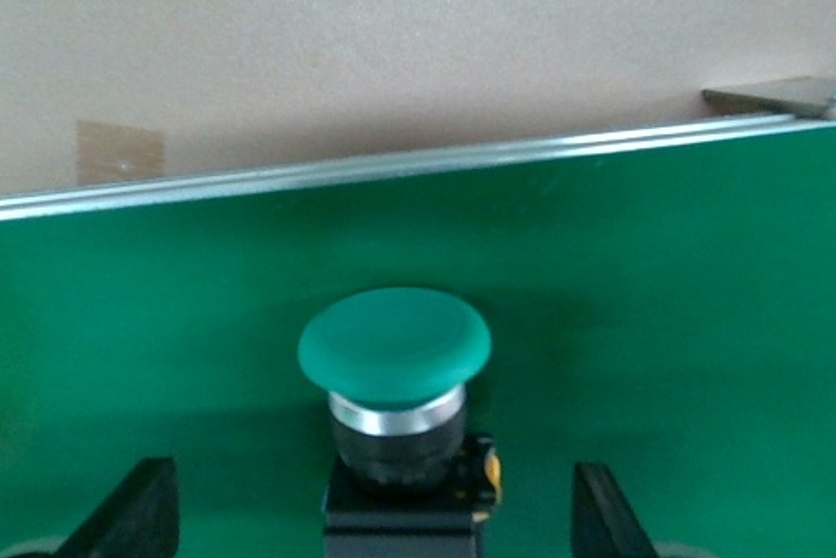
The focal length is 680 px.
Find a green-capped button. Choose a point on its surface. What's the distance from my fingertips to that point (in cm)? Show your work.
Where the fingertips would meet: pixel (381, 480), depth ~ 16.4 cm
Green-capped button: pixel (392, 346), depth ~ 14.3 cm
Ahead = object depth - fingertip depth = 14.3 - 16.4 = -2.1 cm
Right of the fingertips ~ 0.4 cm
Down from the fingertips ~ -3.6 cm
Distance = sqrt(ahead**2 + right**2 + down**2) = sqrt((-2.1)**2 + 0.4**2 + (-3.6)**2) = 4.2 cm
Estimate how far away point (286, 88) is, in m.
0.212
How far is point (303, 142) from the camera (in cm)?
21.6
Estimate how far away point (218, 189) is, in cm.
15.0
